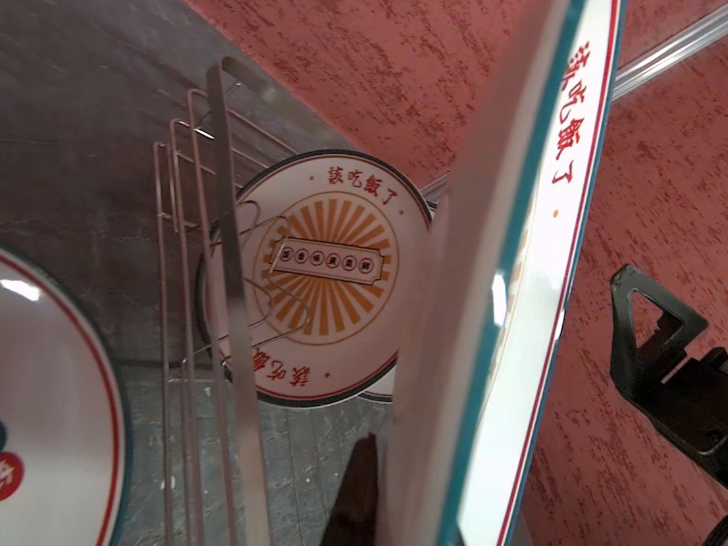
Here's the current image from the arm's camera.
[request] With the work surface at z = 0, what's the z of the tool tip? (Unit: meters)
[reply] 0.212 m
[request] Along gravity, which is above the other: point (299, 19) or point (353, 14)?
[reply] point (353, 14)
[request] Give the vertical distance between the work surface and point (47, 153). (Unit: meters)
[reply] 0.000 m
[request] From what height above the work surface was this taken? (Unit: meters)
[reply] 0.267 m
